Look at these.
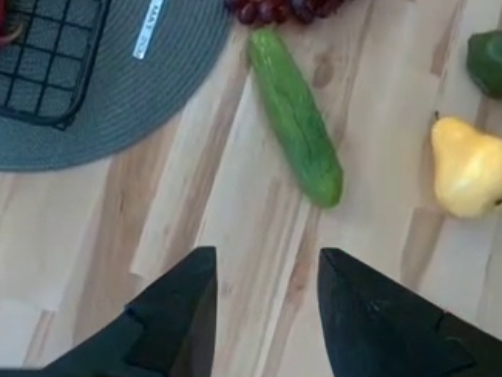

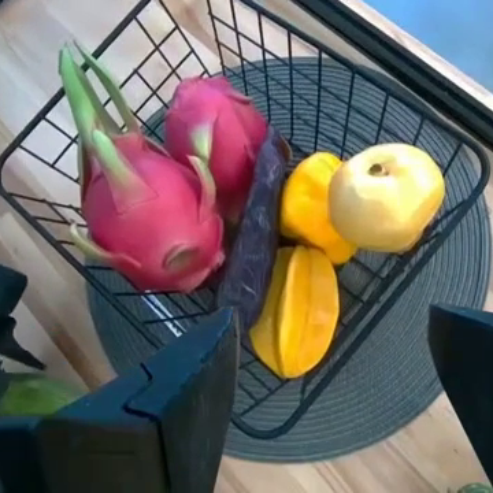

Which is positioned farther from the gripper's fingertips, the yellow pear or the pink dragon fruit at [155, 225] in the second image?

The pink dragon fruit

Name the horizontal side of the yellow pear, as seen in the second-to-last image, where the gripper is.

Left

